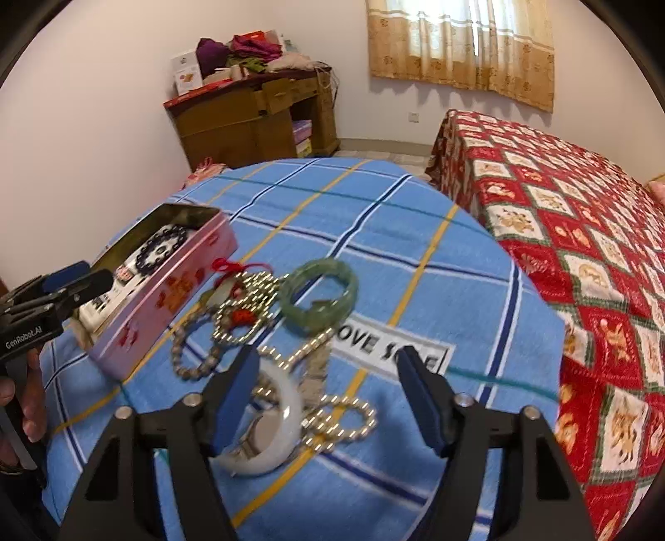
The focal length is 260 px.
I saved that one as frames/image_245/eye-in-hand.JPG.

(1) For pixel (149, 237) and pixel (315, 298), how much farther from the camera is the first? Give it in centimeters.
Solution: 9.4cm
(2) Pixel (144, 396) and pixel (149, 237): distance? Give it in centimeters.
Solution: 23.7cm
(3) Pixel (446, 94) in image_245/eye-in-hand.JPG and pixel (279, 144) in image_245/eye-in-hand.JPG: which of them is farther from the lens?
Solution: pixel (446, 94) in image_245/eye-in-hand.JPG
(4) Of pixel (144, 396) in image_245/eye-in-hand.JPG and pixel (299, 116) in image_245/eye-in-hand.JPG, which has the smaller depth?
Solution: pixel (144, 396) in image_245/eye-in-hand.JPG
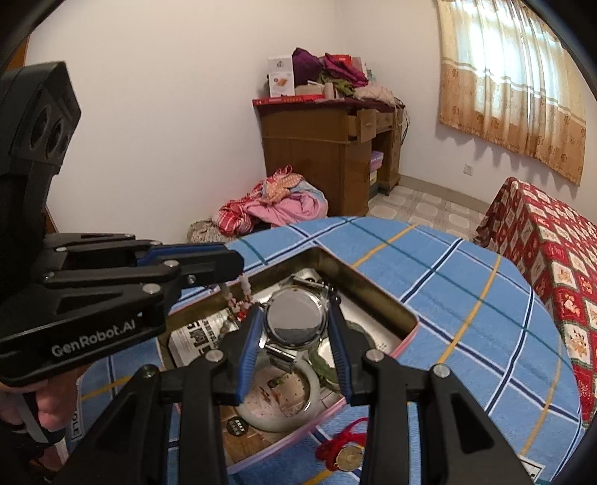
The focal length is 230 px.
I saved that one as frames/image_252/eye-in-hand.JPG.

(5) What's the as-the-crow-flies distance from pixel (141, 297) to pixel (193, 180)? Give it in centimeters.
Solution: 115.6cm
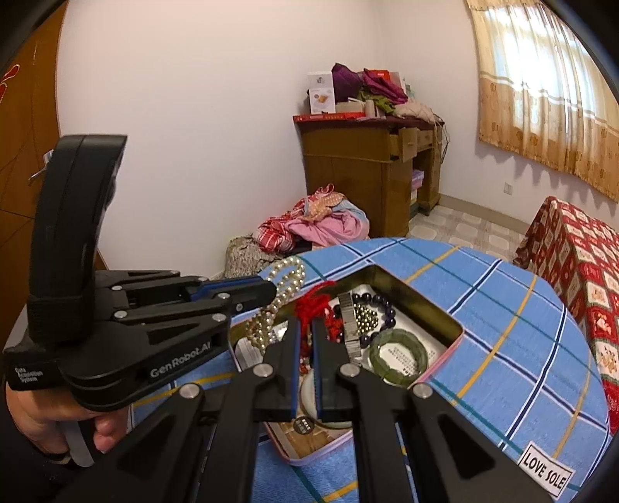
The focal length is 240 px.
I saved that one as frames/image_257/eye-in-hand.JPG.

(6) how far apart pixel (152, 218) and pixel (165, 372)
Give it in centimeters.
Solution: 103.4cm
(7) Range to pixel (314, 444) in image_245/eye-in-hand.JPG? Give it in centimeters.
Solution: 12.6cm
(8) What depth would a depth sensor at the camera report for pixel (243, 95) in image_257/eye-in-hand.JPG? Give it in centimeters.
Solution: 92.6cm
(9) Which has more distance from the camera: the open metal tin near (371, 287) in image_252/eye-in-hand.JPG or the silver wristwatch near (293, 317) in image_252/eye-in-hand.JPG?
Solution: the open metal tin
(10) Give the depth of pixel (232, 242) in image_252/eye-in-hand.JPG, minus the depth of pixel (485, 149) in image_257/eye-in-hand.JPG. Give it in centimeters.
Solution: -100.4cm
